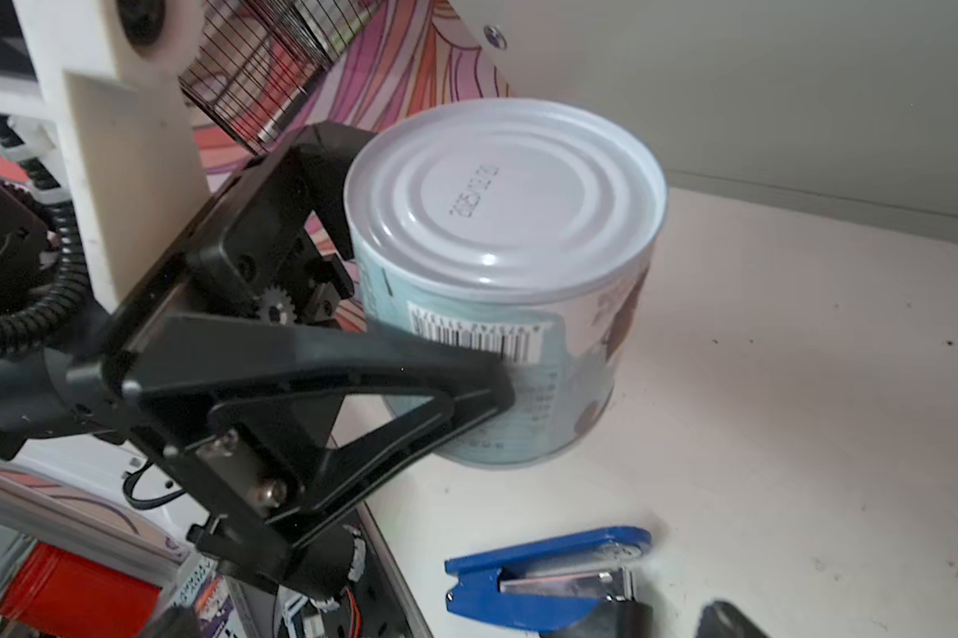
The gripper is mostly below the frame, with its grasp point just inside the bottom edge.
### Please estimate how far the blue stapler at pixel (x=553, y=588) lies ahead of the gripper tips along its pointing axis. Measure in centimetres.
17.6 centimetres

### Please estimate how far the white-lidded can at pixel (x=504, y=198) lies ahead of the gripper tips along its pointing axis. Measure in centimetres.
6.4 centimetres

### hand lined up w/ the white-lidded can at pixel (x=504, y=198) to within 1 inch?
No

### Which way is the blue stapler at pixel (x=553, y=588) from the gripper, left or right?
Right

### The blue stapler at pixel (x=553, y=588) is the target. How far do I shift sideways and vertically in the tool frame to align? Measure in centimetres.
Right: 7.0 centimetres, down: 21.1 centimetres

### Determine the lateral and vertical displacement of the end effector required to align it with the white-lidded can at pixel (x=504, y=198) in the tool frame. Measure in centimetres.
Right: 1.5 centimetres, up: 5.3 centimetres

